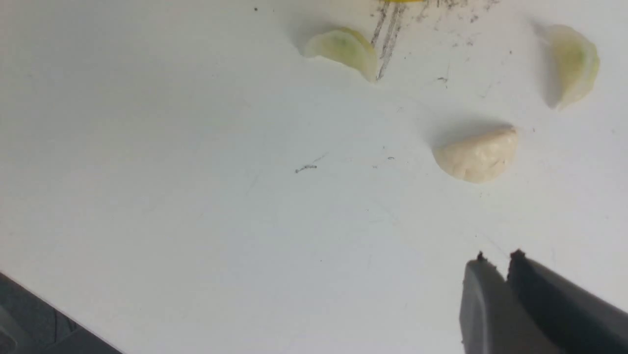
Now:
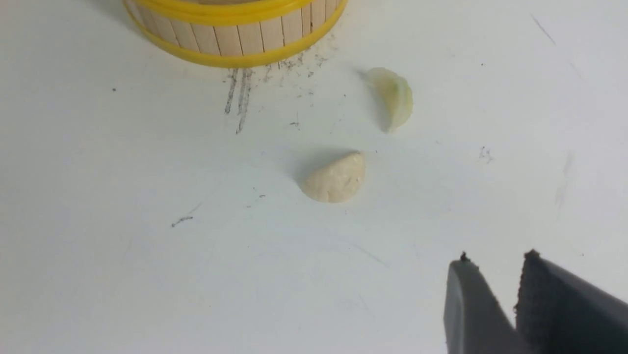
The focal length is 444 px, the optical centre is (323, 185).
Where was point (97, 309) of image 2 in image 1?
[217, 239]
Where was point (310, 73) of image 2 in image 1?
[473, 18]
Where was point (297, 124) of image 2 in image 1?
[446, 80]
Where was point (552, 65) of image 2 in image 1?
out of view
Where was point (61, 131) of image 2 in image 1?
[200, 48]
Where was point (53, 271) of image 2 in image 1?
[181, 194]
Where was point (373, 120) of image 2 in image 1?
[539, 89]
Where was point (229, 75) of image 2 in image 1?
[379, 8]
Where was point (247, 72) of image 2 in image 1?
[399, 6]
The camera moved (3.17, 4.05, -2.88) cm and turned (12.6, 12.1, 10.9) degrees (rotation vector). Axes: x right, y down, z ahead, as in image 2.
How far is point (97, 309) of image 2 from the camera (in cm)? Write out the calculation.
Same point in image 1: (217, 239)
Lens distortion: small
Without the rotation = (217, 239) rotated by (-12.6, -12.1, -10.9) degrees = (125, 383)
Disparity in y = 383 − 309 = 74 px
Pixels from centre = 383 − 185 = 198 px
Depth = (focal length × move down − pixels from centre × move ahead) ÷ disparity = (444 × 4.05 − 198 × (-2.88)) ÷ 74 = (1798.2 − (-570.24)) ÷ 74 = 2368.44 ÷ 74 = 32.0 cm
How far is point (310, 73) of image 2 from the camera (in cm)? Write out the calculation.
Same point in image 1: (473, 18)
Lens distortion: small
Without the rotation = (473, 18) rotated by (-12.6, -12.1, -10.9) degrees = (347, 112)
Disparity in y = 112 − 73 = 39 px
Pixels from centre = 112 − 185 = -73 px
Depth = (focal length × move down − pixels from centre × move ahead) ÷ disparity = (444 × 4.05 − (-73) × (-2.88)) ÷ 39 = (1798.2 − 210.24) ÷ 39 = 1587.96 ÷ 39 = 40.7 cm
